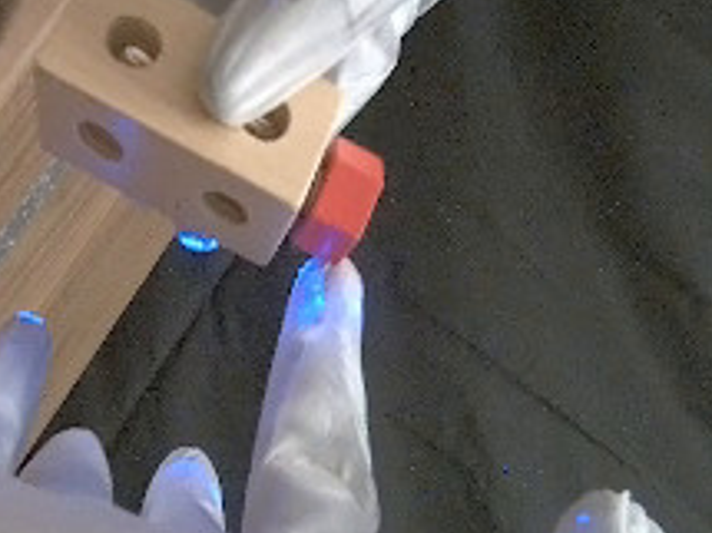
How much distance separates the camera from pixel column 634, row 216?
78.2 cm.
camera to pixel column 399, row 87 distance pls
76.4 cm.
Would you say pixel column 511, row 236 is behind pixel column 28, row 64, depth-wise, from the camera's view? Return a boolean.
True
